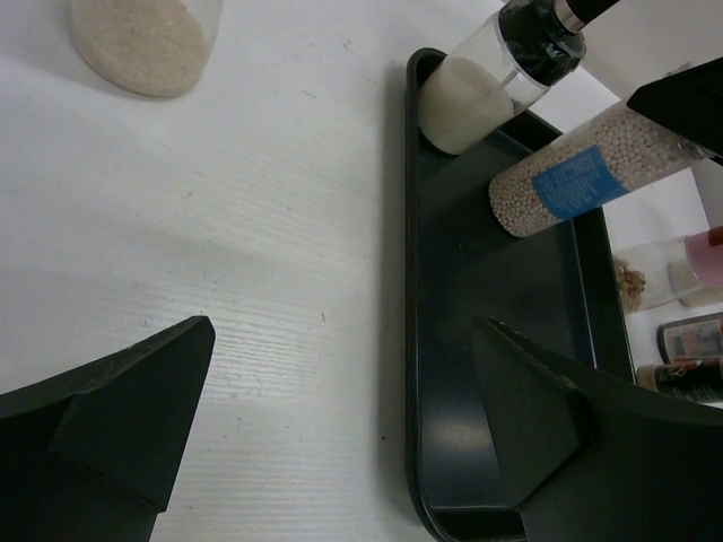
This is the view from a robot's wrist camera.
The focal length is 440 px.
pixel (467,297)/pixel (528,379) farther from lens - Pixel (467,297).
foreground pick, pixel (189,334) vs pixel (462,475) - Pixel (189,334).
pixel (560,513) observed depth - 0.084 metres.
